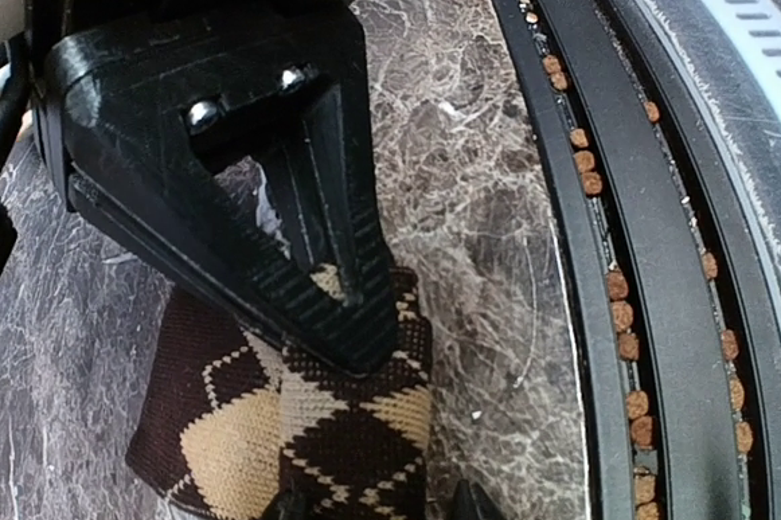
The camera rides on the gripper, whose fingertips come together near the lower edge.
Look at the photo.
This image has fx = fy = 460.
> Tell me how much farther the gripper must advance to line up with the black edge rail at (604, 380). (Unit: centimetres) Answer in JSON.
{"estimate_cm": 2.1}
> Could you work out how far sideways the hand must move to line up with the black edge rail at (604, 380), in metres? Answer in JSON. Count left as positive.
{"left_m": -0.057}
